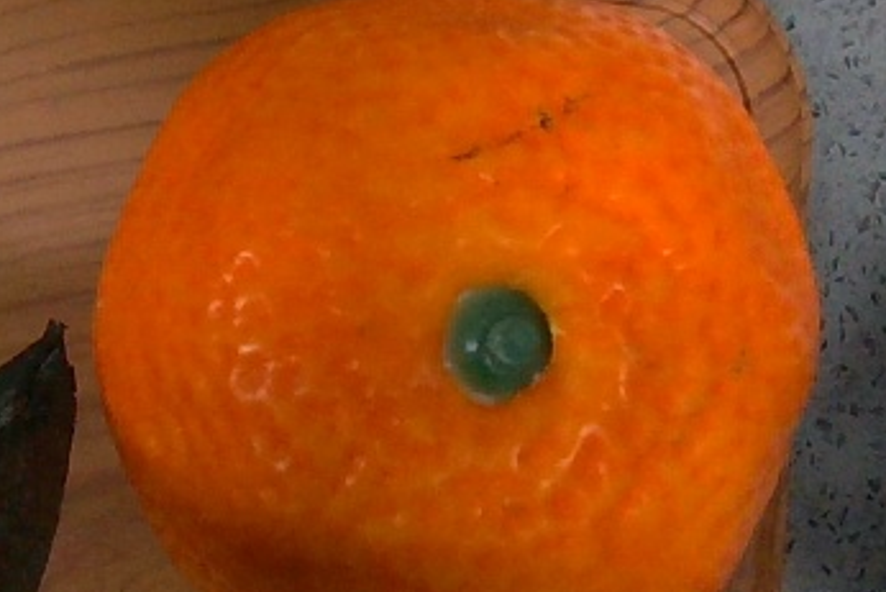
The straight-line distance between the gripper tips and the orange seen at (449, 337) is 25 millimetres.
